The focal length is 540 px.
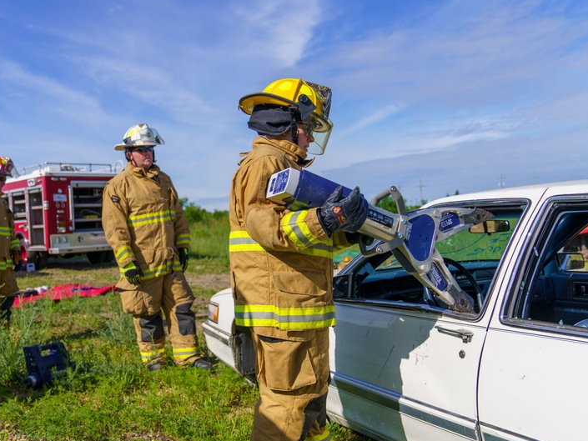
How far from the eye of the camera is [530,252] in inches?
89.1

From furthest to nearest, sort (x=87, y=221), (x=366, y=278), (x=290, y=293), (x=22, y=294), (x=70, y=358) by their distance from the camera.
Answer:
(x=87, y=221), (x=22, y=294), (x=70, y=358), (x=366, y=278), (x=290, y=293)

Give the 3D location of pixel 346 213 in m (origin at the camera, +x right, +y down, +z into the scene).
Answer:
(0.20, -0.02, 2.02)

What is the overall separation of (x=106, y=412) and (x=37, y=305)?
3173 mm

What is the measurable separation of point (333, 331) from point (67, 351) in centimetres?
258

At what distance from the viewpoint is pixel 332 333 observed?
2957 mm

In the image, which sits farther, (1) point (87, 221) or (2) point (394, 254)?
(1) point (87, 221)

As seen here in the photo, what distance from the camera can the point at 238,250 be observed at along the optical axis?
8.01 feet

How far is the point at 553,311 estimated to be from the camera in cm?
308

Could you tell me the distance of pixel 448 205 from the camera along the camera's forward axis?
2.85 meters

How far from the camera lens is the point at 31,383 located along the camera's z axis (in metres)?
3.95

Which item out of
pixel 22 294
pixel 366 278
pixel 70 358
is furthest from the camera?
pixel 22 294

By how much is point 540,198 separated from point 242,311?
54.7 inches

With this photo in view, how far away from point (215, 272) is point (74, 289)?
4.06 meters

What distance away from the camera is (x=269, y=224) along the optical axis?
214cm

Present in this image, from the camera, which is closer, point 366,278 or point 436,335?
point 436,335

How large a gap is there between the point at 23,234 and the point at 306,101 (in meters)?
11.9

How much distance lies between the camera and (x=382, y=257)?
307cm

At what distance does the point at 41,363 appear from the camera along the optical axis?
3995 mm

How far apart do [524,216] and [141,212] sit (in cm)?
305

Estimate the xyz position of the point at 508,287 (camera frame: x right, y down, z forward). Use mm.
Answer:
(882, 277, 2262)

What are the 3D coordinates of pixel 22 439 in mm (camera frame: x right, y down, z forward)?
(-1681, 1361, 3201)

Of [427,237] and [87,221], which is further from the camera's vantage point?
[87,221]
